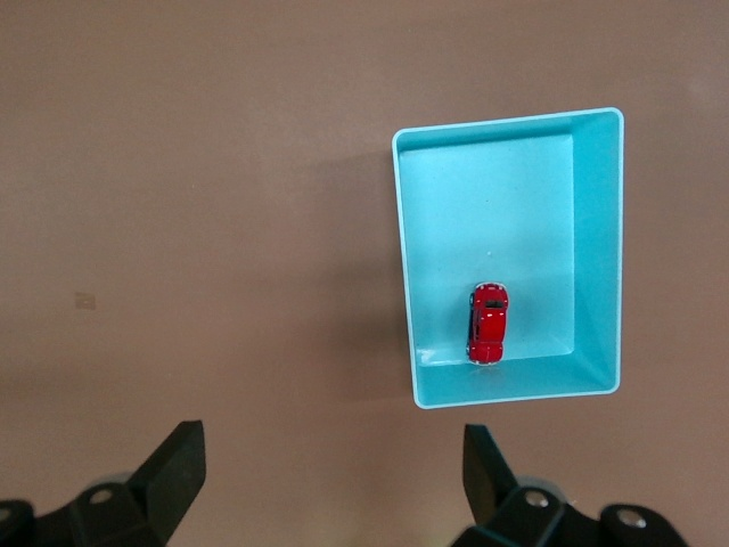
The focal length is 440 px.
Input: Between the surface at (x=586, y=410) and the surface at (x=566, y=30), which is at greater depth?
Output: surface at (x=586, y=410)
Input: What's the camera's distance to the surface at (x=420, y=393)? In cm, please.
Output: 55.0
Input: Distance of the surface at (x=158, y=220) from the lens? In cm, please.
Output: 59.2
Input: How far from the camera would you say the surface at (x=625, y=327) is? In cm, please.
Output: 60.1
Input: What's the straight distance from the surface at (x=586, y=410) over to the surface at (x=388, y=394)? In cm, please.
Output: 28.3
